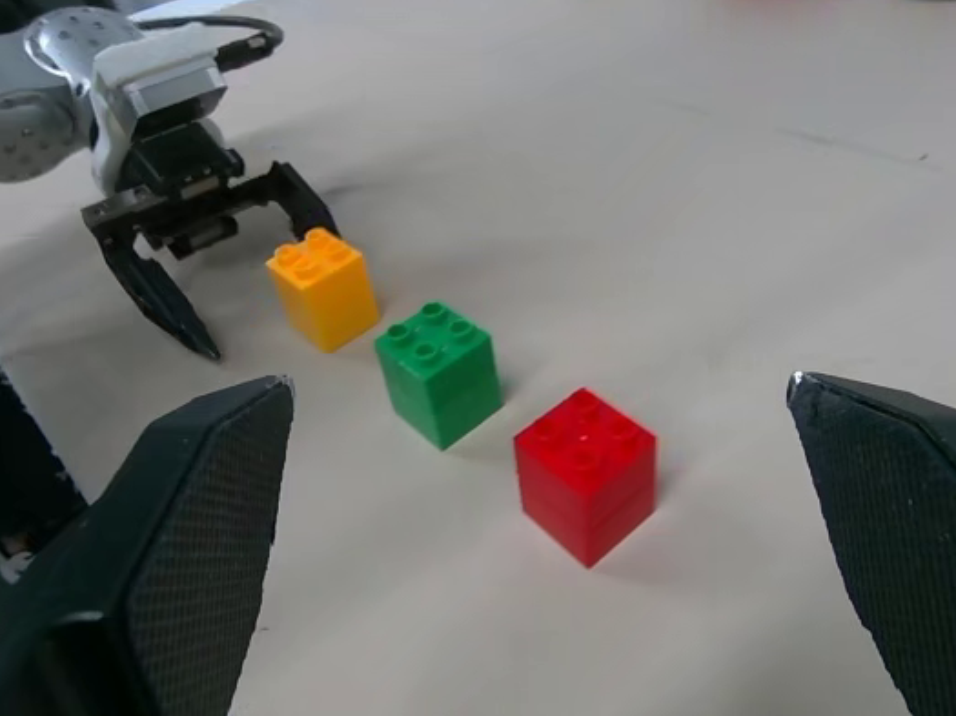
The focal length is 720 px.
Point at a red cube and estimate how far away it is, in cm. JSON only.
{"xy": [587, 470], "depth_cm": 19.3}
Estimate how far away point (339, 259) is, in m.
0.292
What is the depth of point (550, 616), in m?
0.201
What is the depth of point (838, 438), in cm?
8.7
